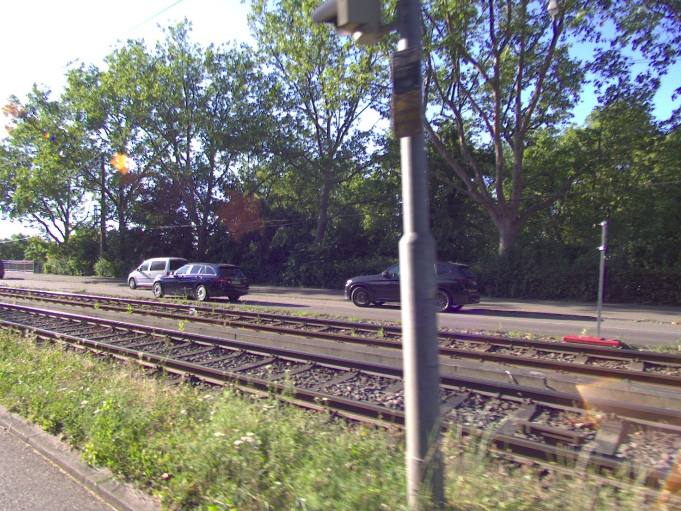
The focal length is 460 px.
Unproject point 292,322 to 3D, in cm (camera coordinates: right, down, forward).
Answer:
(-111, 147, 1046)

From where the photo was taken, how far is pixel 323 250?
26438 millimetres

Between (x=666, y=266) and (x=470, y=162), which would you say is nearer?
(x=666, y=266)

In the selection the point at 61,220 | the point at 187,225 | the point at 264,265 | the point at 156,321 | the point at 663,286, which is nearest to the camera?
the point at 156,321

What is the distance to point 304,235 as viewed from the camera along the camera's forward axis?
27.3 meters

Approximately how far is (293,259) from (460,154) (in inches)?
414

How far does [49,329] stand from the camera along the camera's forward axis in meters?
10.0

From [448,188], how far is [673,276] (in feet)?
37.1

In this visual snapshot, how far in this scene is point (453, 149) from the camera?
2558 cm

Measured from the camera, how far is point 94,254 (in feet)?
144

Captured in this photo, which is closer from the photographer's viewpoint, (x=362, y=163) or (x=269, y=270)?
(x=269, y=270)

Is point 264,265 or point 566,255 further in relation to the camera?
point 264,265

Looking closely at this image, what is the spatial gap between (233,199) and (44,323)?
25.0 meters

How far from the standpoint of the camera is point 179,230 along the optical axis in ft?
107

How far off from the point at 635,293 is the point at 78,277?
139 feet

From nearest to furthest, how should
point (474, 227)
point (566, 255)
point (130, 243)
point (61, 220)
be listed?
point (566, 255) < point (474, 227) < point (130, 243) < point (61, 220)

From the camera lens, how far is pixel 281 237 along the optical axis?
25893mm

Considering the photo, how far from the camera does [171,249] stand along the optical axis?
1296 inches

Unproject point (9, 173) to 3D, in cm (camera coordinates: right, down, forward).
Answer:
(-2915, -699, 3775)

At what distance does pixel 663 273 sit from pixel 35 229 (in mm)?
50797

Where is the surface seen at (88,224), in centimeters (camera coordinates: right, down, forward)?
(-2752, -330, 4779)

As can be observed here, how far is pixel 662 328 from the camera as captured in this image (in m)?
12.9

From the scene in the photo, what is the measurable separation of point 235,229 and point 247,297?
14.0m
